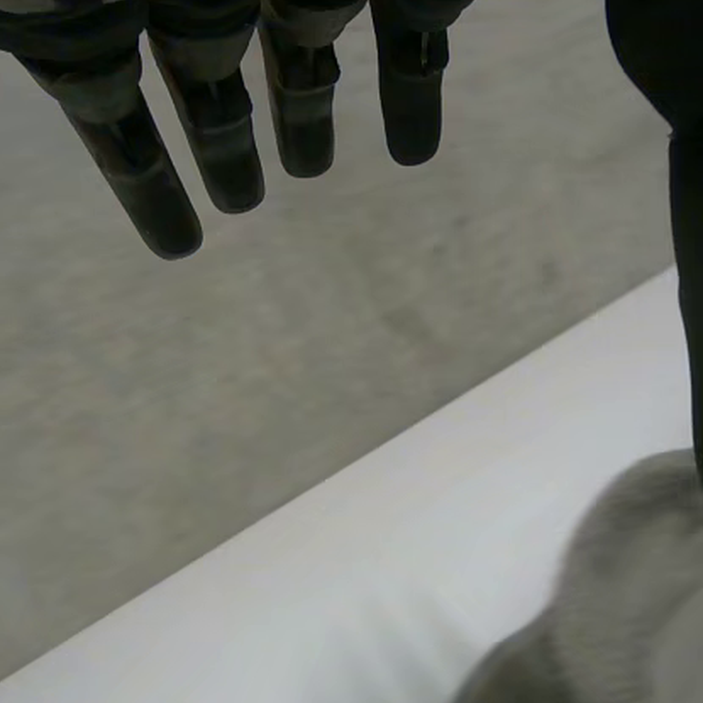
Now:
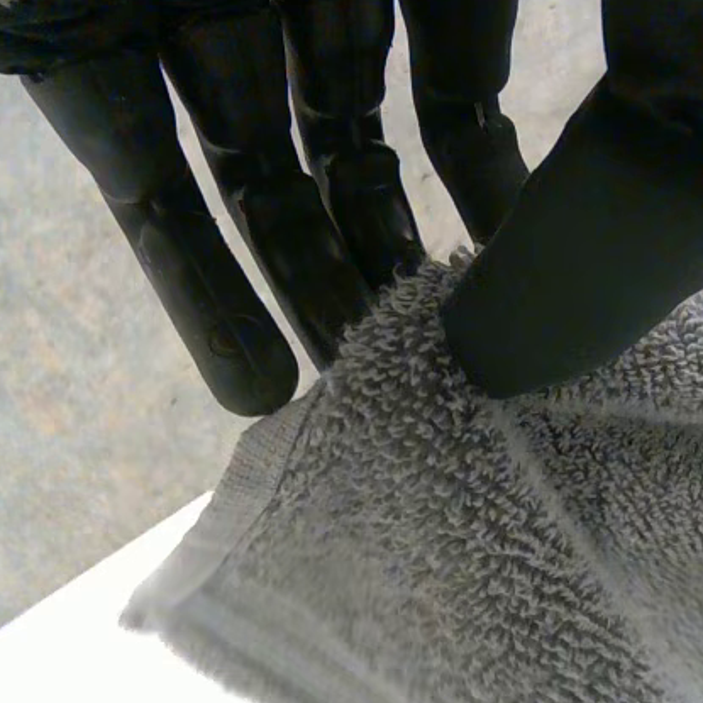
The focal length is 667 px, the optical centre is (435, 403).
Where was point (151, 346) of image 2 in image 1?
[180, 386]
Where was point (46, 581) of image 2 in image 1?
[63, 625]
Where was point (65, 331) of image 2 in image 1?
[96, 369]
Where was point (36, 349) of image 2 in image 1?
[67, 387]
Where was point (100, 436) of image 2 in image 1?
[125, 476]
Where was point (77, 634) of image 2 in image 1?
[85, 680]
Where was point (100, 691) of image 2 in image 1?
out of view
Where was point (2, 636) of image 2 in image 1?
[15, 680]
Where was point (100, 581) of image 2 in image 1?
[116, 627]
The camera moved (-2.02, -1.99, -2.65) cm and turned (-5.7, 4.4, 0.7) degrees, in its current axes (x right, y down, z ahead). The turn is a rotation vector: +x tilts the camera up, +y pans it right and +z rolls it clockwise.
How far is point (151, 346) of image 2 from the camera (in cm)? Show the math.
Same point in image 1: (180, 386)
Lens distortion: small
Without the rotation = (180, 386) rotated by (5.7, -4.4, -0.7) degrees = (117, 321)
Shift in x = 117 - 151 = -34 px
Pixels from centre = 117 - 435 = -318 px
Depth = (focal length · move right - pixels from centre · move ahead) / shift = (667 · (-2.02) - (-318) · (-2.65)) / (-34) = (-1347.34 - 842.7) / (-34) = -2190.04 / (-34) = 64.4 cm
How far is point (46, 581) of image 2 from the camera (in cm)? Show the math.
Same point in image 1: (63, 625)
Lens distortion: small
Without the rotation = (63, 625) rotated by (5.7, -4.4, -0.7) degrees = (7, 567)
Shift in x = 7 - 46 = -39 px
Pixels from centre = 7 - 435 = -428 px
Depth = (focal length · move right - pixels from centre · move ahead) / shift = (667 · (-2.02) - (-428) · (-2.65)) / (-39) = (-1347.34 - 1134.2) / (-39) = -2481.54 / (-39) = 63.6 cm
